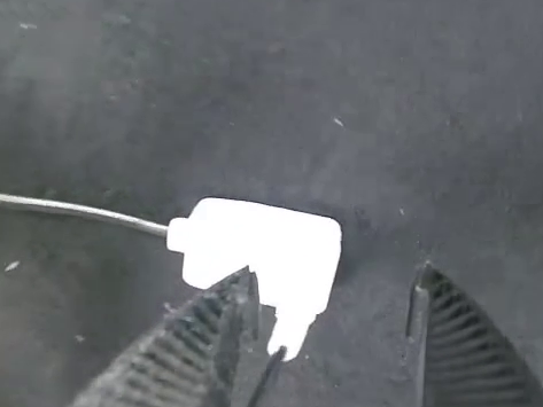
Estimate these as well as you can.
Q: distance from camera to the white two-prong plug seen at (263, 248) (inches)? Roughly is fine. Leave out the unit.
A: 7
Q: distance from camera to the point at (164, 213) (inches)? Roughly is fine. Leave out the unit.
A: 7
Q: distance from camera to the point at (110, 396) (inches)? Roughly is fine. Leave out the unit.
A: 3
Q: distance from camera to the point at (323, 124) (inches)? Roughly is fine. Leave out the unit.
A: 7
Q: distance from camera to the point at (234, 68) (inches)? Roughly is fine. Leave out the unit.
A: 7
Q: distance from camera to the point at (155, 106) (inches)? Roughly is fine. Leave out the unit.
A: 7
